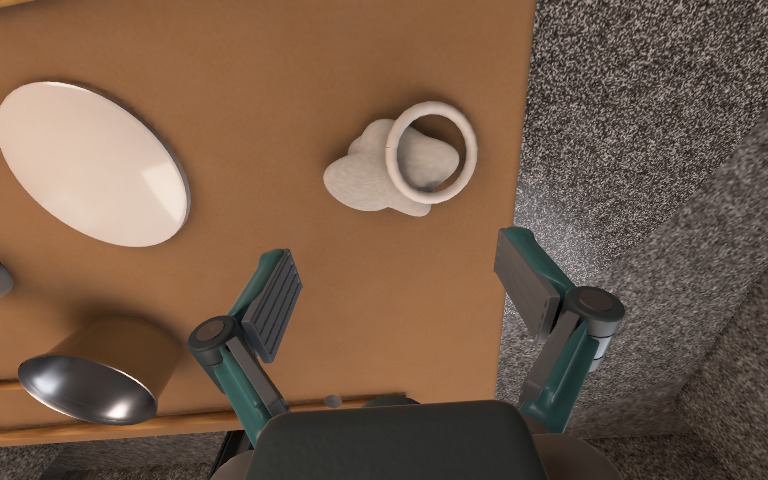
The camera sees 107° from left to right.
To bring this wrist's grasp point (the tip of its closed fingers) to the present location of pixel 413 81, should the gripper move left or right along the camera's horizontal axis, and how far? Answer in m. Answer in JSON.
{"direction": "right", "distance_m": 0.024}

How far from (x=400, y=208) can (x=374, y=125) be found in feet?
0.297

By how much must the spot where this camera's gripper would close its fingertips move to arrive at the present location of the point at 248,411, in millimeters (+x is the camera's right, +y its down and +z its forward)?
(-41, 37, -60)

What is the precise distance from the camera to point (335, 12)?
0.251 meters

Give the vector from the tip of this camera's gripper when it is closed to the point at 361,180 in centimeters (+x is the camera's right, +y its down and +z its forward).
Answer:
(-2.9, -7.2, 16.6)

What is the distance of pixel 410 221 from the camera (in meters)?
0.360

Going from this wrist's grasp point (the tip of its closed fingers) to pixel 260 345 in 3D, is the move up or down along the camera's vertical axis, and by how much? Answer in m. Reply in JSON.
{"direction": "down", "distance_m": 0.029}

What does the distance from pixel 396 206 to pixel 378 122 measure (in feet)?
0.291

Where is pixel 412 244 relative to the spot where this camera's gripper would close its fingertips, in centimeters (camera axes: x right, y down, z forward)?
(3.3, -0.3, 24.2)

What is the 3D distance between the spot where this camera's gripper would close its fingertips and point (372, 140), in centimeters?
19.0

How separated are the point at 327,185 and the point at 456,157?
141 mm

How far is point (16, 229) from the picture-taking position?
369mm

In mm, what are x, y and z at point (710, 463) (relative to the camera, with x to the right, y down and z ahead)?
(2333, 1597, 2023)

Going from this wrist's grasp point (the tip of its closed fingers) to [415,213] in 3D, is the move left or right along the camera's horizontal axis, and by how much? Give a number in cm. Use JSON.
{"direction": "right", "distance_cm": 3.1}

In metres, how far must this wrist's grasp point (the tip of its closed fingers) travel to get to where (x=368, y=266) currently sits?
0.264

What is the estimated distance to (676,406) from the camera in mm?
1939

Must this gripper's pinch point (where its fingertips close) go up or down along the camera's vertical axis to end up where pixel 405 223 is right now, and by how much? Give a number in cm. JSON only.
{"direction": "up", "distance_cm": 3.0}

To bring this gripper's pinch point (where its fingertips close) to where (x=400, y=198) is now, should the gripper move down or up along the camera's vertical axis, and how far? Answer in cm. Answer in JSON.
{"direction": "up", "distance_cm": 5.4}

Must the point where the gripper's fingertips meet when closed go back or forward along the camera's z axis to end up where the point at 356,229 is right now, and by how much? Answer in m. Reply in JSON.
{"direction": "forward", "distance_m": 0.230}

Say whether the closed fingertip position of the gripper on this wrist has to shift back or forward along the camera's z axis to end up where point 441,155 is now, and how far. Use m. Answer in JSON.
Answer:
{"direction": "forward", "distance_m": 0.152}
